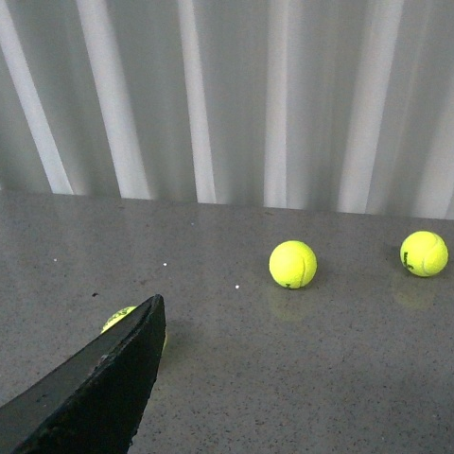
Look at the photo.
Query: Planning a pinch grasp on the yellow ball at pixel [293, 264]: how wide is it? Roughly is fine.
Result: Roughly 6 centimetres.
